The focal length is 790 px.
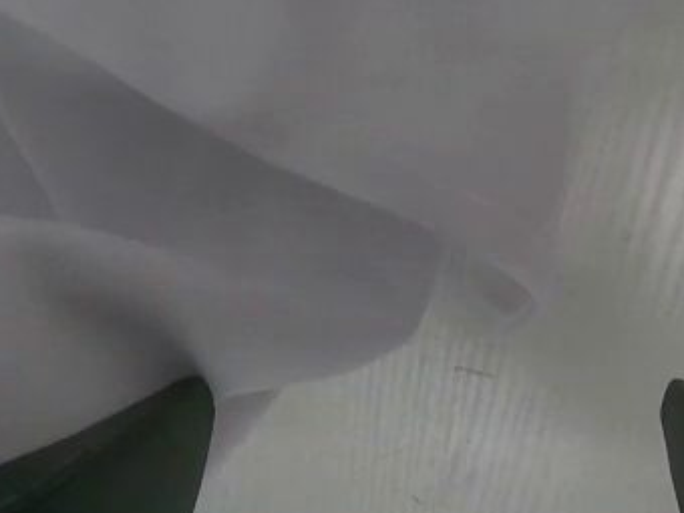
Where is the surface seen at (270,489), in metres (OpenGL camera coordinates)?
(-0.021, -0.070, -0.237)

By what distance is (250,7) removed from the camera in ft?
0.620

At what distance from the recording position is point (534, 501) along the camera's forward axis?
22.3 centimetres

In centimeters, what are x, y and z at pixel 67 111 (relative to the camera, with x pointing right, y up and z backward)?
(-6.4, 3.4, -19.4)

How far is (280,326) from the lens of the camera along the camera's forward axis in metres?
0.189

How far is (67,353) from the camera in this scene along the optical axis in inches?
6.84

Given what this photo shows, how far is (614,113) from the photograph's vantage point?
0.197 metres

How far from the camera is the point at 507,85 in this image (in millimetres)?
195

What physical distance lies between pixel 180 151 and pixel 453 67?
0.227 ft

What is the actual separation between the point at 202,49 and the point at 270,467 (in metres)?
0.120

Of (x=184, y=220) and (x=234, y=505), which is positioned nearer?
(x=184, y=220)

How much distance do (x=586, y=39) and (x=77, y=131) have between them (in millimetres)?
126

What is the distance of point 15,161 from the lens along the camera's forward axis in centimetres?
20.0

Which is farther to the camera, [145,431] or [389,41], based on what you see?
[389,41]

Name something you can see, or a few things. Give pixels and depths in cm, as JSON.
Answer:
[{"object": "white t-shirt", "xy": [194, 105], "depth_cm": 19.1}]

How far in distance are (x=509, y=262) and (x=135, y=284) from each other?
0.095 metres

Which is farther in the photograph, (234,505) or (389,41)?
(234,505)

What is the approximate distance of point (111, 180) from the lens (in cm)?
19.6
